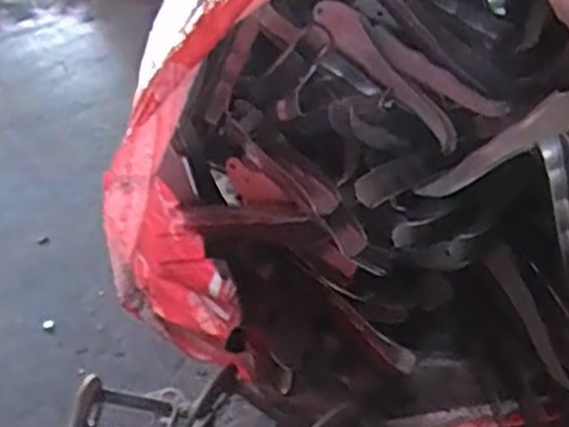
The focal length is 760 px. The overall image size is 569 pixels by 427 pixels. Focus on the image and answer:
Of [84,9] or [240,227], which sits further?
[84,9]

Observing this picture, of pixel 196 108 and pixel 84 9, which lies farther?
pixel 84 9

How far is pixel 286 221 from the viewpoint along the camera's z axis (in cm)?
48.0

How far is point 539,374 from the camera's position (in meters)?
0.434

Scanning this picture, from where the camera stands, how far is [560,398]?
425 millimetres

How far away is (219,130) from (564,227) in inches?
9.75

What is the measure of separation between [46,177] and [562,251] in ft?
1.590

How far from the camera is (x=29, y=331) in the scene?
0.550 meters

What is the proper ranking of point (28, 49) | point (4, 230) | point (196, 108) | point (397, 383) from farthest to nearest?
point (28, 49) > point (4, 230) > point (196, 108) > point (397, 383)

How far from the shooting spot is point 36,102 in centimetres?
86.0

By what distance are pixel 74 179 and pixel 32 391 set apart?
25.3cm

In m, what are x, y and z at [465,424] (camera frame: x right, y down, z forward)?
(0.104, 0.121, 0.431)

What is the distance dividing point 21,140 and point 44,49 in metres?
0.242

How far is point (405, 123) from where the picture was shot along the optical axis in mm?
455

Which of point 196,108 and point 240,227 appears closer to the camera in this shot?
point 240,227

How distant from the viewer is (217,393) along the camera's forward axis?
1.399ft

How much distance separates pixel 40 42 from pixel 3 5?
176mm

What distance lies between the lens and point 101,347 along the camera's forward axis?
528 millimetres

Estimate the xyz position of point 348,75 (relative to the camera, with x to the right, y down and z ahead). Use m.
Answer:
(0.040, -0.086, 0.470)

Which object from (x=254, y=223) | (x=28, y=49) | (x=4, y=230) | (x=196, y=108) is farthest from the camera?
(x=28, y=49)

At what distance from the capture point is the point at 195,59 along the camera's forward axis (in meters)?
0.338

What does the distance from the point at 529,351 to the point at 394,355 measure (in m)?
0.081

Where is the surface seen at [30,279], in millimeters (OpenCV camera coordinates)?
(-198, 52, 598)
